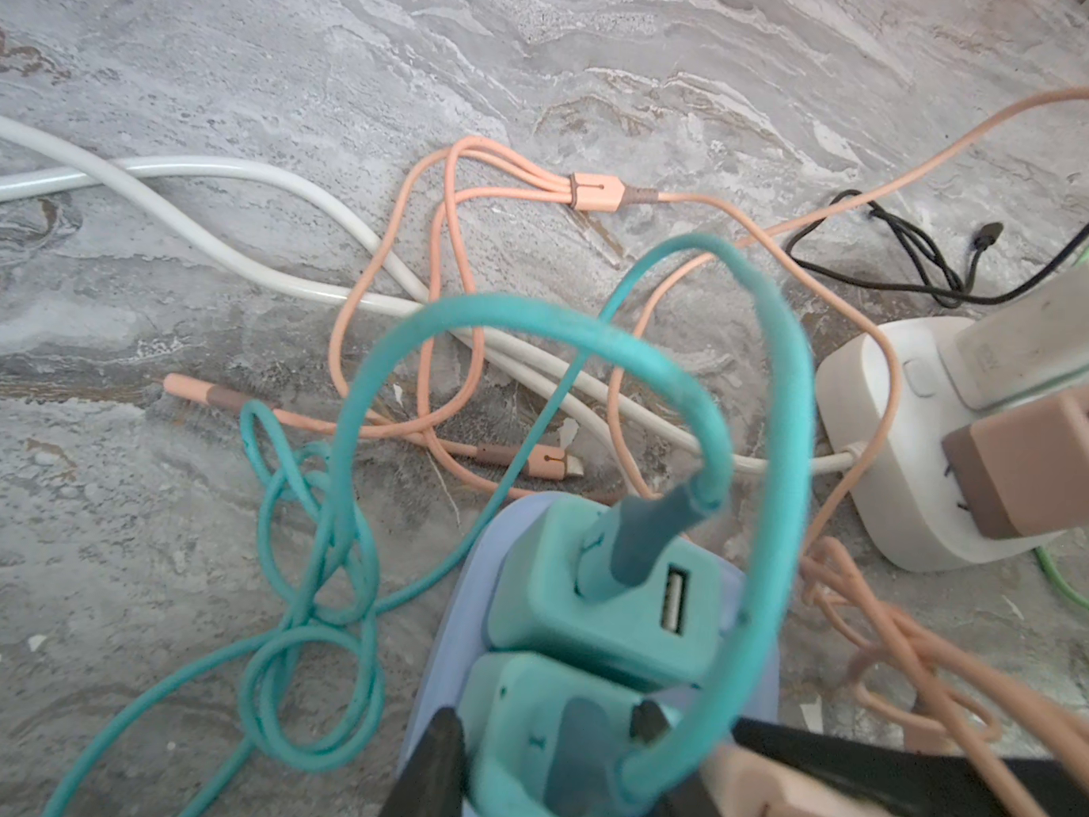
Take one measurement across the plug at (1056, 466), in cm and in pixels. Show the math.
True span: about 4.3 cm
Edges: (1033, 401), (1077, 526)
Span in pixels = sqrt((1077 - 1033)^2 + (526 - 401)^2) = 133 px
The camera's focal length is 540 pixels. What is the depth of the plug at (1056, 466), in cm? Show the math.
Depth = focal length * true span / span in pixels = 540 * 4.3 / 133 = 17.5 cm
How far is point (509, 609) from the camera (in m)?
0.105
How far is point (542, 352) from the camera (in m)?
0.207
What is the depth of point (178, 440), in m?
0.160
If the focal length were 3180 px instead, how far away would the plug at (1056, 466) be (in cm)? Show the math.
Depth = focal length * true span / span in pixels = 3180 * 4.3 / 133 = 102.8 cm
